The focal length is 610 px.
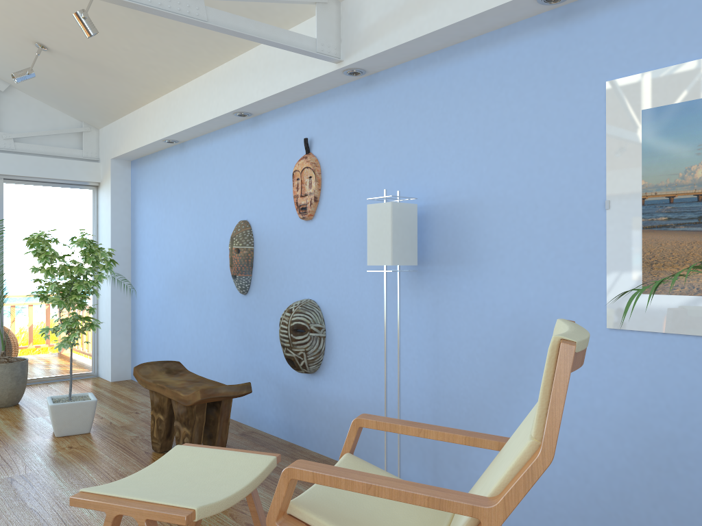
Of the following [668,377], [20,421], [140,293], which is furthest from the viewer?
[140,293]

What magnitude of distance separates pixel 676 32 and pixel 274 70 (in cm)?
230

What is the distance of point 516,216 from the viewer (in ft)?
8.61

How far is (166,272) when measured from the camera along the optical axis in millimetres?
5456

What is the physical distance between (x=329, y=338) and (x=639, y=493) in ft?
6.18

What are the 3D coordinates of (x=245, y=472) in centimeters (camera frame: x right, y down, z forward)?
(-38, 76, 220)

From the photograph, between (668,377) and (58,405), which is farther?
(58,405)

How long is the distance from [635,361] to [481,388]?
73cm

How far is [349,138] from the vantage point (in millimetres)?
3484

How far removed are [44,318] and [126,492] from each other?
465 cm

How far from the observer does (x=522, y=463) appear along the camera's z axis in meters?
1.51

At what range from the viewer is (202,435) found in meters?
3.44

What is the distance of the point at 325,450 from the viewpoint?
3.66 m

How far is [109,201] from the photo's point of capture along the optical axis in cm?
603

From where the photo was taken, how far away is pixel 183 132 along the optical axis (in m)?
4.80

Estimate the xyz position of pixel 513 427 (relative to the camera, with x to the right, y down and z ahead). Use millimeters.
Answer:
(703, 715, 2638)

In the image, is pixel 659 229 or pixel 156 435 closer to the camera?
pixel 659 229

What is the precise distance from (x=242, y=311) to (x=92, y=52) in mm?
2291

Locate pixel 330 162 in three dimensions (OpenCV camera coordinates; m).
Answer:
(-0.12, -0.60, 3.63)

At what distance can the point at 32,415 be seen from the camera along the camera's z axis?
184 inches

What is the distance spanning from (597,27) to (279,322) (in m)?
2.58

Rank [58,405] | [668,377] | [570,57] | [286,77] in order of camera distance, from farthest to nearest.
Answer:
[58,405] → [286,77] → [570,57] → [668,377]
